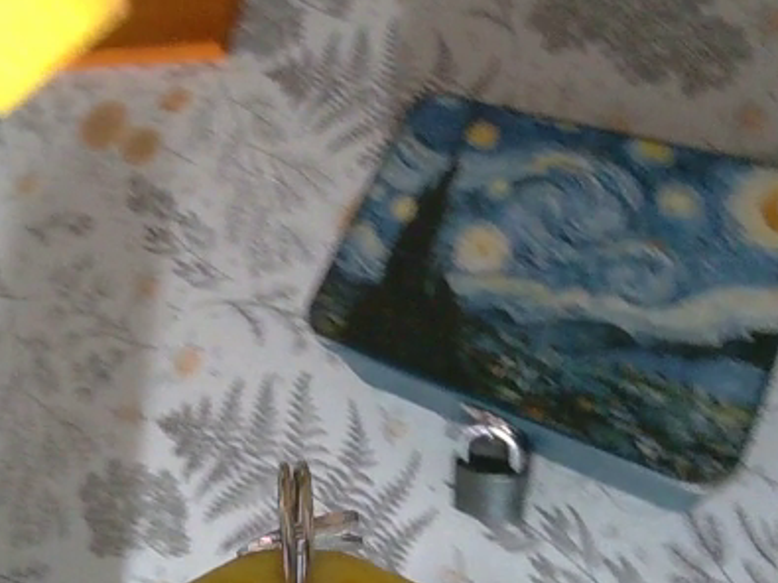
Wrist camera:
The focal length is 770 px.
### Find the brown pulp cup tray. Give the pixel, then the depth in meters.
not found

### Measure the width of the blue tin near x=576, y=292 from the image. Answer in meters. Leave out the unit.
0.172

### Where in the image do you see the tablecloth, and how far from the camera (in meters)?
x=142, y=418, 0.431 m

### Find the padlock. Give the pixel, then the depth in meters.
x=489, y=477, 0.327 m

